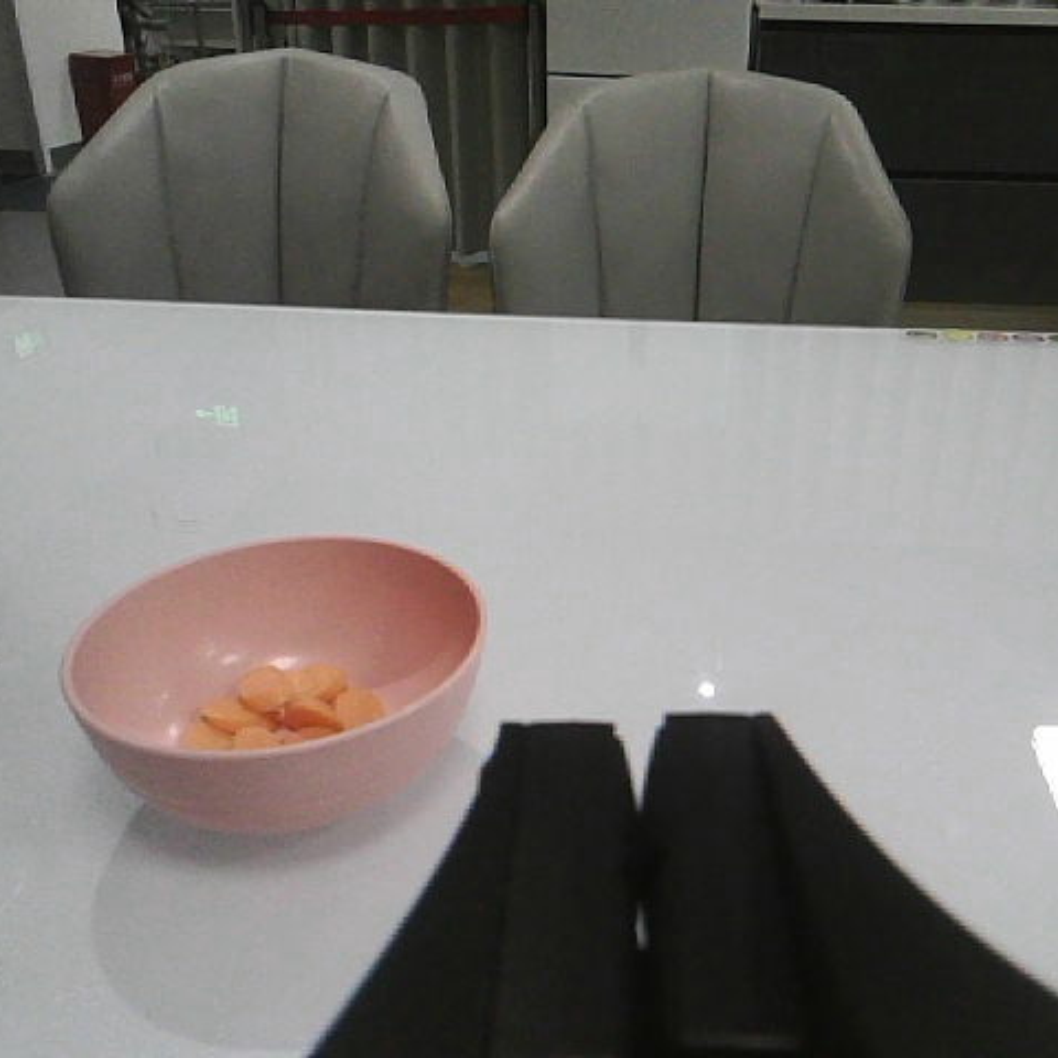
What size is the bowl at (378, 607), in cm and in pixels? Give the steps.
Physical size: about 12.2 cm
Edge pixels: (62, 685), (472, 685)
Size in pixels = 472 - 62 = 410 px
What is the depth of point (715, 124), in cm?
130.0
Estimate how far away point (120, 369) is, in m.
0.774
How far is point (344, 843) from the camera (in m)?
0.355
